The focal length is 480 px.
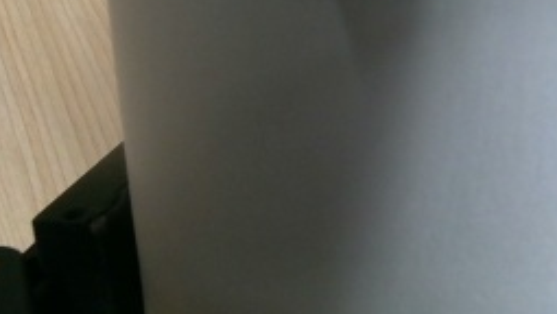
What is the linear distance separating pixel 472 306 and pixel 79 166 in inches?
6.87

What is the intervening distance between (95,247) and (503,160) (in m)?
0.052

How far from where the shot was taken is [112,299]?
7.0 centimetres

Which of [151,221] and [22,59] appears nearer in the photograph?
[151,221]

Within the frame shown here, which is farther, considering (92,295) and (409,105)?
(92,295)

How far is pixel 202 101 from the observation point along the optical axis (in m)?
0.052

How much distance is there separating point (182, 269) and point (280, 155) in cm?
2.2

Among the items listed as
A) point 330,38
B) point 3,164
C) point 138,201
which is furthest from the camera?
point 3,164

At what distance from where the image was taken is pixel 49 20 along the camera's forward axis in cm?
21.6

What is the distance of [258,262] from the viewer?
55 mm

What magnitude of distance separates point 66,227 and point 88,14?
20.0 centimetres

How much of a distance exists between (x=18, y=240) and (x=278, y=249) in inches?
5.41

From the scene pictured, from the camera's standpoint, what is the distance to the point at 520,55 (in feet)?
0.136

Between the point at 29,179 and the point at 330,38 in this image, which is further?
the point at 29,179

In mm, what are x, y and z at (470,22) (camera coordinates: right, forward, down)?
(18, 41, -12)

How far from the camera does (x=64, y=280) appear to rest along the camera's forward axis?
6.9 cm

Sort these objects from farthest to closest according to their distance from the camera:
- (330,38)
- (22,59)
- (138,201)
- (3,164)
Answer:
(22,59), (3,164), (138,201), (330,38)

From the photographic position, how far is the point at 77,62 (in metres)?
0.219

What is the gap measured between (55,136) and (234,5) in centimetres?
16.7

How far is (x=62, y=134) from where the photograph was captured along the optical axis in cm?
19.5

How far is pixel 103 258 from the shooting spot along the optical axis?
67mm

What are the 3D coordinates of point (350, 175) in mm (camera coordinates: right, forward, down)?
(7, 48, 2)

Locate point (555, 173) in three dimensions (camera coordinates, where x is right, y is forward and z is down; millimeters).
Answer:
(28, 45, 2)
